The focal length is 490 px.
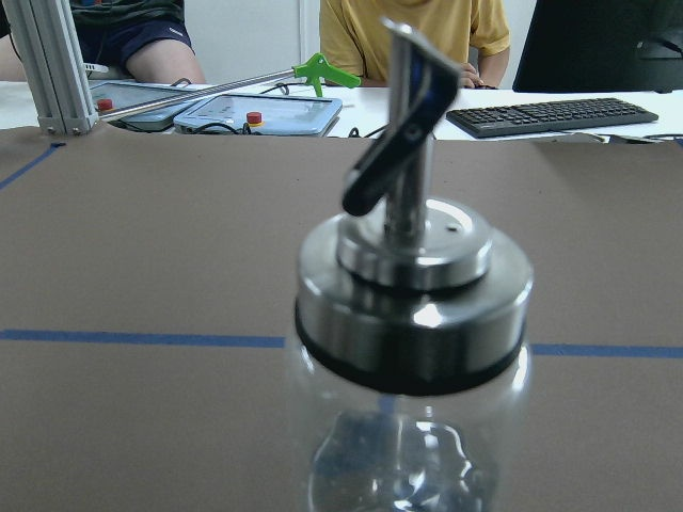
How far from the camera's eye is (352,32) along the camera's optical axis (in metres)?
1.28

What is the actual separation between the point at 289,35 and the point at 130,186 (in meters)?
2.05

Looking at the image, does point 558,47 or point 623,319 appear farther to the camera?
point 558,47

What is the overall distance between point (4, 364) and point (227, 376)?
14.0 centimetres

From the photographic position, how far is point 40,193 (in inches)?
19.99

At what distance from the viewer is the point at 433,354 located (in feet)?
0.30

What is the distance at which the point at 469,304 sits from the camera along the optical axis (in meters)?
0.09

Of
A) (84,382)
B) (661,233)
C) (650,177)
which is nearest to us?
(84,382)

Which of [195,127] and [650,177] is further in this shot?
[195,127]

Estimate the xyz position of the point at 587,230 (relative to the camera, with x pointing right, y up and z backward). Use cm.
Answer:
(22.7, 2.2, -45.7)

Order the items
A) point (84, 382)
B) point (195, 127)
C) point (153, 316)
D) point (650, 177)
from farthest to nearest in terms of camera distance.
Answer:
1. point (195, 127)
2. point (650, 177)
3. point (153, 316)
4. point (84, 382)

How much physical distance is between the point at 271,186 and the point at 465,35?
102.7 centimetres

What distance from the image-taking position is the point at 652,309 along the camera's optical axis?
1.176ft

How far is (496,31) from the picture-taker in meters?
1.35

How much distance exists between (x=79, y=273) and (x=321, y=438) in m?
0.33

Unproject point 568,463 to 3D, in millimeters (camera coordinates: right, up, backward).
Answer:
(115, -107, -251)

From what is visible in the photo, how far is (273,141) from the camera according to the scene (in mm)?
649

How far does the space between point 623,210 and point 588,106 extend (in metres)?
0.73

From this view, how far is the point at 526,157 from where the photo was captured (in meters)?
0.61

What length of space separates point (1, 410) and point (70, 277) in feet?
0.43

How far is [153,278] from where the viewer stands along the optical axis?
38.3 cm

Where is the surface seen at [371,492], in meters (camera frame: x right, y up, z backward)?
(0.008, -0.067, -0.139)
